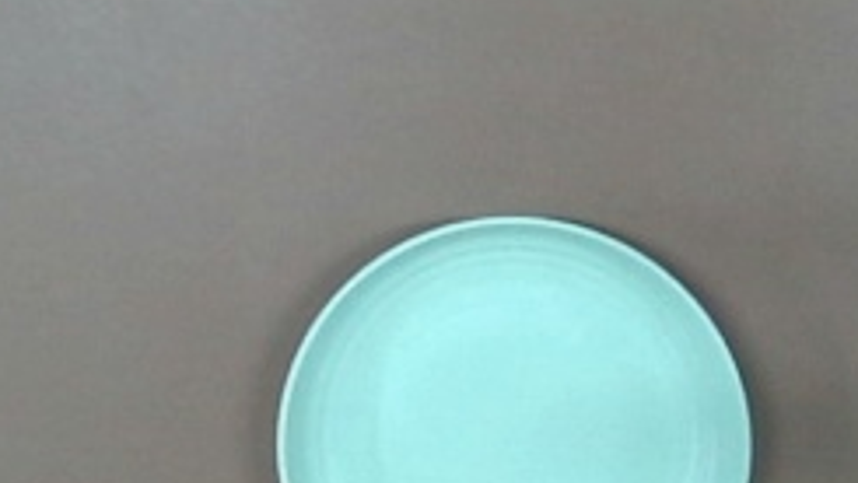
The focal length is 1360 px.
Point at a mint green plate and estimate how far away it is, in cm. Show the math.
Position in the image: (516, 446)
Edge pixels: (278, 446), (747, 446)
Size in the image = 747 - 278 = 469 px
True size ≈ 19.9 cm
Distance from the camera = focal length · true size / size in the image = 1360 · 19.9 / 469 = 57.7 cm
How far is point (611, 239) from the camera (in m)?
0.556
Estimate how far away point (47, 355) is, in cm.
59.8
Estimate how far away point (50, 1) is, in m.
0.575
